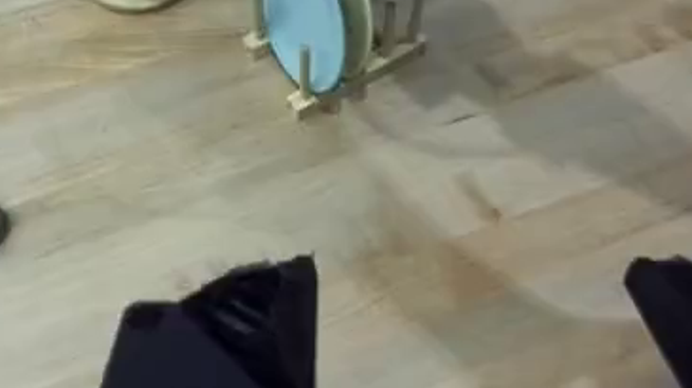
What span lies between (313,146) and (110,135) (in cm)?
15.6

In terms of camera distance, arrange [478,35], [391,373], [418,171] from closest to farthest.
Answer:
[391,373]
[418,171]
[478,35]

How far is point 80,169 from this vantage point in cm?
50.9

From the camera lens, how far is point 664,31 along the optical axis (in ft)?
1.980

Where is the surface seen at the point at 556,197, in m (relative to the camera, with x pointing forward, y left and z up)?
(0.524, -0.157, -0.003)

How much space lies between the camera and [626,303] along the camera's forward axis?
487mm

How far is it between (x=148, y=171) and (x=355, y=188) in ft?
0.509

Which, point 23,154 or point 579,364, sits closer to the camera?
point 579,364

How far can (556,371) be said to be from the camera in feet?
1.519

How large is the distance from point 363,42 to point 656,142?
0.250 m

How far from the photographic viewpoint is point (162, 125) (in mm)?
531

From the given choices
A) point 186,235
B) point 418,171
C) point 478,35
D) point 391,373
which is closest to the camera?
point 391,373

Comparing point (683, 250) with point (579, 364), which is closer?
point (579, 364)

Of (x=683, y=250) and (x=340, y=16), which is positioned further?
(x=683, y=250)

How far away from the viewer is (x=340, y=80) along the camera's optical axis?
1.664 feet

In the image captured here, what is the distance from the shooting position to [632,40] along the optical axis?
0.597 meters

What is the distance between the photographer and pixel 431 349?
0.465m

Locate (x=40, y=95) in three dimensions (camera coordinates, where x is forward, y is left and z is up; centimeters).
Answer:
(53.7, 24.0, 7.7)

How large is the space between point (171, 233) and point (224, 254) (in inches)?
1.66

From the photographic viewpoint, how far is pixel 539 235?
0.509 m

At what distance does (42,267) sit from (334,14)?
26.6 centimetres

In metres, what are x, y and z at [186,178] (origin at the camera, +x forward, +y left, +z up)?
(0.512, 0.119, 0.011)

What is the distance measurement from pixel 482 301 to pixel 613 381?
0.099 metres
